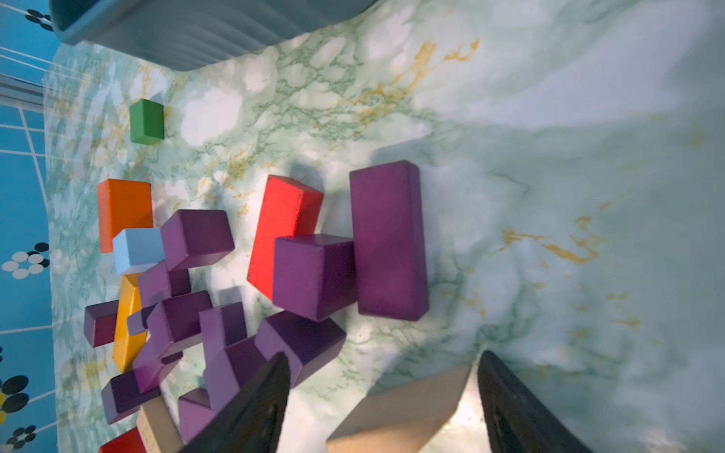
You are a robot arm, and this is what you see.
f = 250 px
What is the full left/right, up/down, forward/back move of the jaws toward the red block at pixel (290, 202)? Spell it out.
=> forty-four millimetres to the left, thirty-nine millimetres up and fifty-six millimetres forward
Vertical misalignment, gripper frame, to the purple cube at pixel (197, 239): how much and which way? Spell it out.
=> eight millimetres up
After a 200 millimetres push forward along its pointing axis, is the end effector still shy of the purple cube at pixel (197, 239)? Reply YES or NO.
=> NO
What is the projected distance from the fingertips to the purple bar at pixel (99, 323) along the approach direction? Spell it out.
=> one hundred twelve millimetres
Would you need to slide right to line up with the purple cube at pixel (197, 239)? Reply YES or NO.
=> NO
how much left or right till im lined up with the purple bar at pixel (99, 323)
Spell it out.
=> two hundred sixty-seven millimetres to the left
